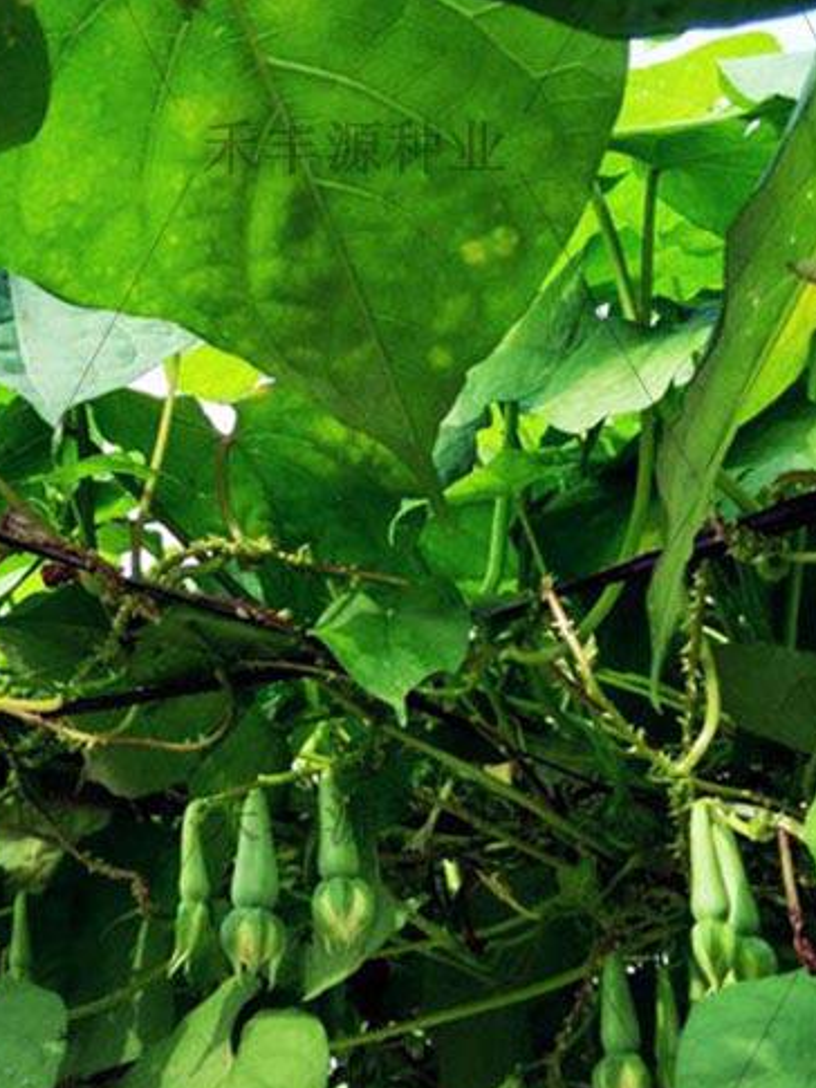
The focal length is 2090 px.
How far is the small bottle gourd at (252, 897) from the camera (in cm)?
75.1
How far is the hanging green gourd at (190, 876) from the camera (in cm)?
78.3
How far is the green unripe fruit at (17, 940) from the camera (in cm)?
90.7
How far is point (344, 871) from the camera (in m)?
0.760
